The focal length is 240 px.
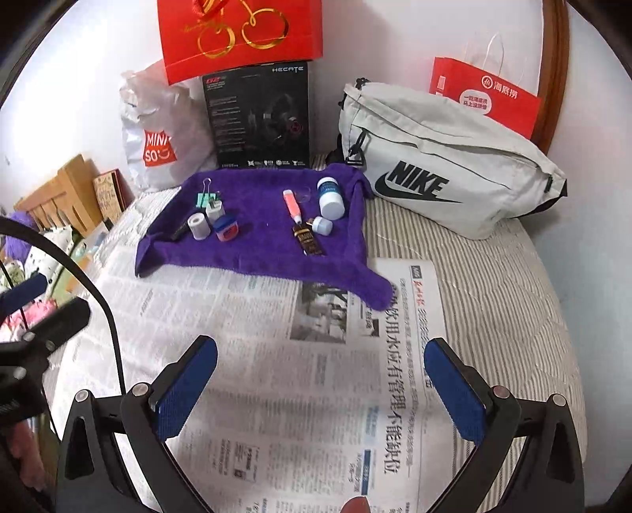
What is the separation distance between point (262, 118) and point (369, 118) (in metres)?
0.21

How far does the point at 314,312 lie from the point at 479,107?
0.47m

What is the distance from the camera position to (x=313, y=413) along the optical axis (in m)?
0.20

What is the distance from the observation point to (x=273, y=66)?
0.31 metres

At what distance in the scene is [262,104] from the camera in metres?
0.37

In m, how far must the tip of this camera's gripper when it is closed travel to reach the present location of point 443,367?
0.07

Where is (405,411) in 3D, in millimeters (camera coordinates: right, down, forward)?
(82, 138, 194)

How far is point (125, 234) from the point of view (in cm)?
37.4

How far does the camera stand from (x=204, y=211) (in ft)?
1.25

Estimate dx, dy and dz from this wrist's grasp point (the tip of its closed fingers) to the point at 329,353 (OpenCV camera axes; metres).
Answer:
(0.007, 0.052, 0.112)

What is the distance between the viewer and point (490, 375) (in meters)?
0.21

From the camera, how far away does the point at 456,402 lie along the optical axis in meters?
0.07

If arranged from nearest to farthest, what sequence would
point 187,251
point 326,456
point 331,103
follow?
point 326,456 → point 187,251 → point 331,103

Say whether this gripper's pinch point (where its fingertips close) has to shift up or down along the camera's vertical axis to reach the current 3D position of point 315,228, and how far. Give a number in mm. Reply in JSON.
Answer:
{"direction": "up", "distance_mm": 92}

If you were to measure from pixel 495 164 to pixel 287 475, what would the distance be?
17.99 inches

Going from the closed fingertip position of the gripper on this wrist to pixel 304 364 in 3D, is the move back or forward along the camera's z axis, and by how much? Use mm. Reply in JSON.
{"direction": "forward", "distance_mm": 104}

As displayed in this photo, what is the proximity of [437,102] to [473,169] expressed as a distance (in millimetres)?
129

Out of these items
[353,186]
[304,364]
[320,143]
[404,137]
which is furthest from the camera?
[320,143]

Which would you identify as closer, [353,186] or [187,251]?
[187,251]

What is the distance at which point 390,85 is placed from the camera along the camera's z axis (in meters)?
0.31

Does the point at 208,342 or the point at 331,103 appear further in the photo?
the point at 331,103

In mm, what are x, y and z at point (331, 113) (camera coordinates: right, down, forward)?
(25, -345, 462)

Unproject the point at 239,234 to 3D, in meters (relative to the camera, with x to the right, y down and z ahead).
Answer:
(-0.124, -0.051, 0.352)

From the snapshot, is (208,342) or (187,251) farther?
(187,251)

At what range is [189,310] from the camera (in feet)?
0.89

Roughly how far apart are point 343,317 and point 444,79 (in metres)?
0.45

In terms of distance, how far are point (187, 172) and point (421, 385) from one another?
22.24 inches
